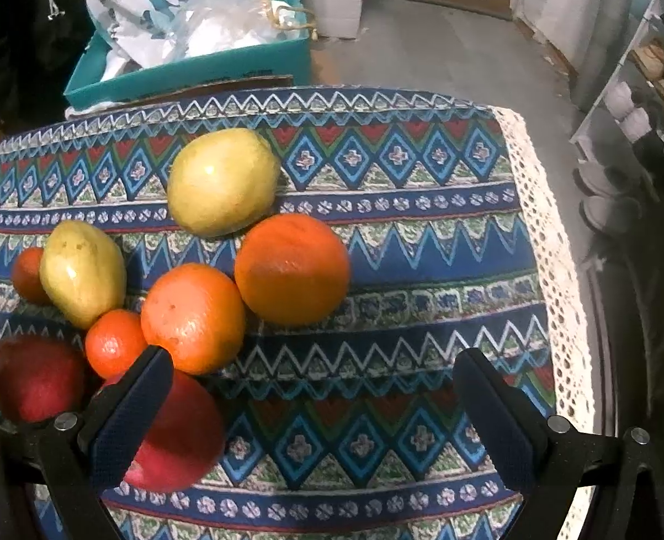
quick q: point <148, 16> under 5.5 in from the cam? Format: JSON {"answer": false}
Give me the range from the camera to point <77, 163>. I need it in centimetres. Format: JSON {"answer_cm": 24.8}
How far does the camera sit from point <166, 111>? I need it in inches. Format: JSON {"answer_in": 10.0}
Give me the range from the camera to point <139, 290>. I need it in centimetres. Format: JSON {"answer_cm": 22.3}
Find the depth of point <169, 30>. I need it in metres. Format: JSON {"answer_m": 0.355}
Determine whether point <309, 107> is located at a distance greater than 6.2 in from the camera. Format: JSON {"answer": true}
